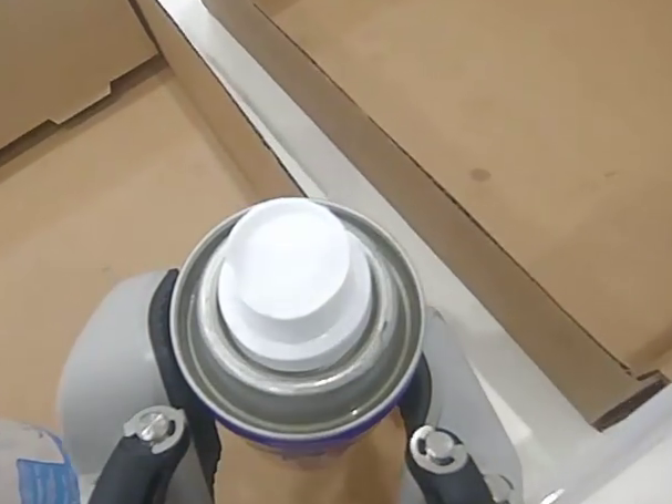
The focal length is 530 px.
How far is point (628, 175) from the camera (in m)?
0.23
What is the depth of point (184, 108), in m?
0.29
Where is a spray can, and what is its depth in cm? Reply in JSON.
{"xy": [297, 308], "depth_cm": 8.8}
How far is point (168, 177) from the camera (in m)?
0.28
